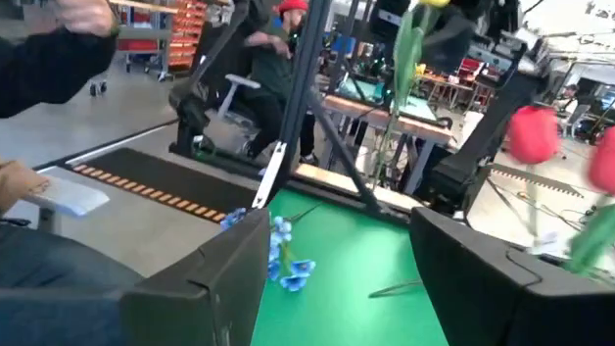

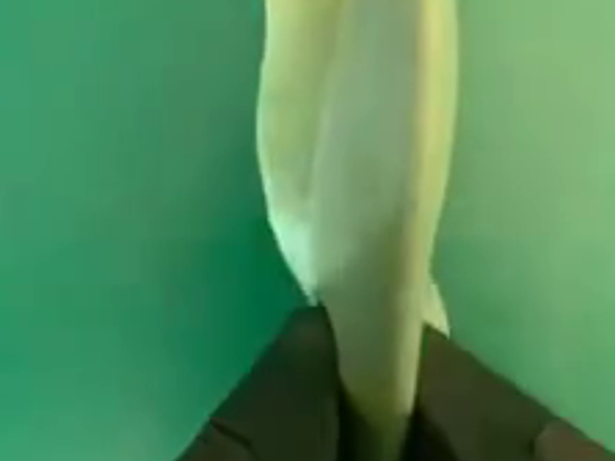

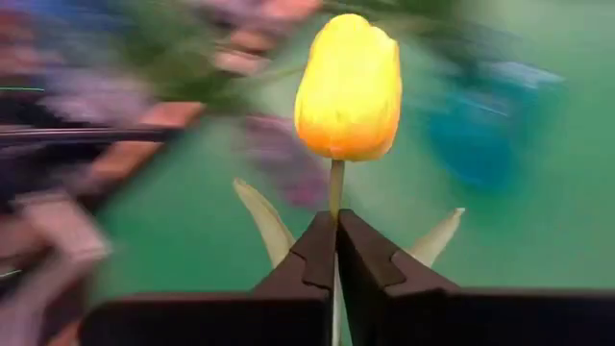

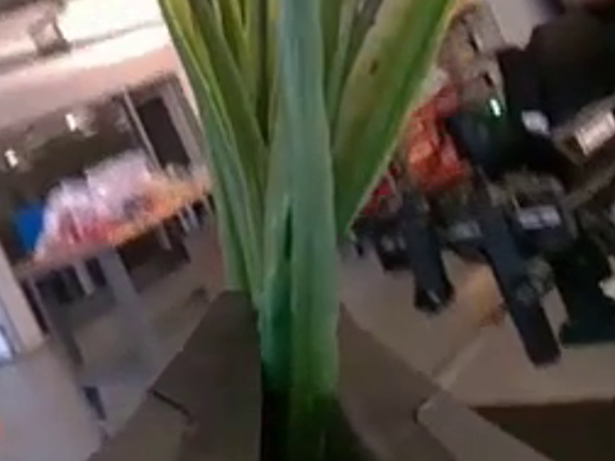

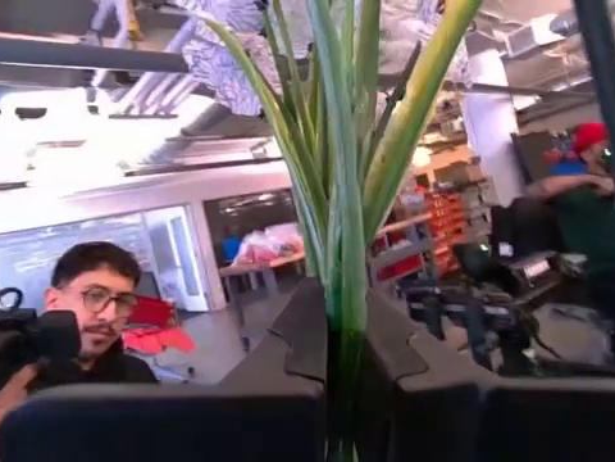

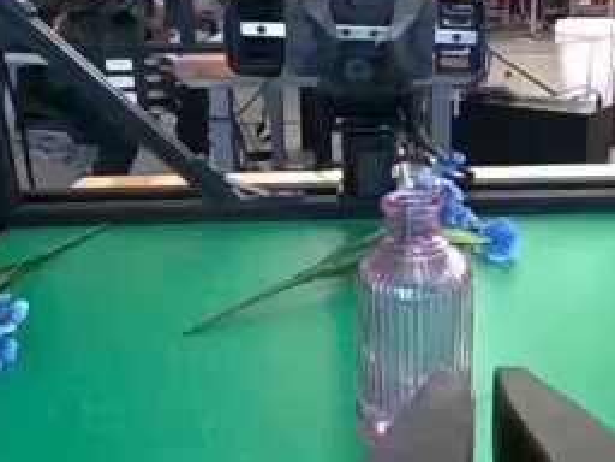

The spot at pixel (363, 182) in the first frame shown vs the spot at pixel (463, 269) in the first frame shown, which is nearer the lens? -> spot at pixel (463, 269) in the first frame shown
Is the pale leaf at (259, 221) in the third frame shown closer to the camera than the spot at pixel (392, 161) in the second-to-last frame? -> no
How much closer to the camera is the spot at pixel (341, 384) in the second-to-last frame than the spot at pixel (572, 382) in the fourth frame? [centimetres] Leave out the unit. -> 78.0
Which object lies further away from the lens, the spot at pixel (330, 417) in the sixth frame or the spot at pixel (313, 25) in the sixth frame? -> spot at pixel (313, 25) in the sixth frame
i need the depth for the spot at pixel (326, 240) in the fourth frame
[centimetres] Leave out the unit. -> 8.7
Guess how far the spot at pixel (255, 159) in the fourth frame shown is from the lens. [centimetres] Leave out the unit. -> 10.1
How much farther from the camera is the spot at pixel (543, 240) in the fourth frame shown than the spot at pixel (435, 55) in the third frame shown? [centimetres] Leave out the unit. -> 39.9
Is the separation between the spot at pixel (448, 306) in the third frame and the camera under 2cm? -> no
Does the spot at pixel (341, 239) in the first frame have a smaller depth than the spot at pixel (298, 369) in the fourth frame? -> no
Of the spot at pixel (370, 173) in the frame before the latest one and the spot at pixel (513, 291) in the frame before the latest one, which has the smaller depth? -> spot at pixel (370, 173) in the frame before the latest one
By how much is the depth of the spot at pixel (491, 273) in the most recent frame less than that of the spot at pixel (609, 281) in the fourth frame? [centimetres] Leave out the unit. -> 28.4
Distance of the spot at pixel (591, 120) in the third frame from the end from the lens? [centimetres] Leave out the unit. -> 101.9
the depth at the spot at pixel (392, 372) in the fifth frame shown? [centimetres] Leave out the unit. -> 6.1
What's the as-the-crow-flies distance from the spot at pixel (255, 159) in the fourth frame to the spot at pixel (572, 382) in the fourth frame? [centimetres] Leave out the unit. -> 82.4
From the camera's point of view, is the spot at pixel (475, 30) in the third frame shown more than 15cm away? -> yes
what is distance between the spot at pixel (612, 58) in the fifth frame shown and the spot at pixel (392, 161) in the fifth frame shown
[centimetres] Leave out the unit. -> 74.2
